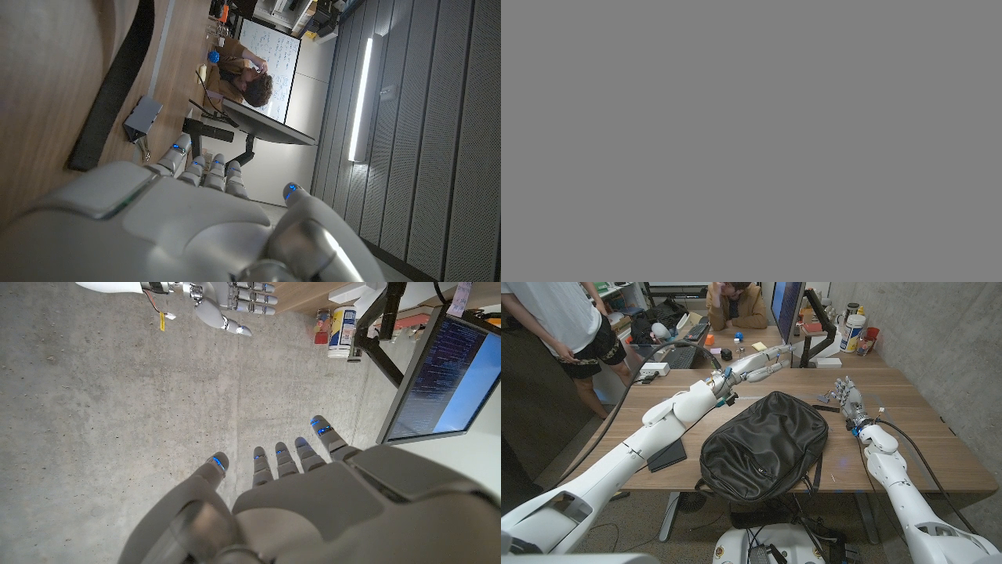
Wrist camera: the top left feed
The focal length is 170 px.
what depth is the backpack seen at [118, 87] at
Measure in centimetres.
Somewhere near 14.7 centimetres.
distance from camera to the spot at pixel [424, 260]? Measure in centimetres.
It's 111.0 centimetres away.
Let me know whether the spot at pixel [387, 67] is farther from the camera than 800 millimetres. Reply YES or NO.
YES
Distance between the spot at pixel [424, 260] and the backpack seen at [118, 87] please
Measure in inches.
My estimate is 68.1 inches.
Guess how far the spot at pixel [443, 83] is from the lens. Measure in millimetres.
Around 1192 millimetres.
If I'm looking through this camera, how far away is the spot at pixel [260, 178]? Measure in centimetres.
235.8 centimetres from the camera.
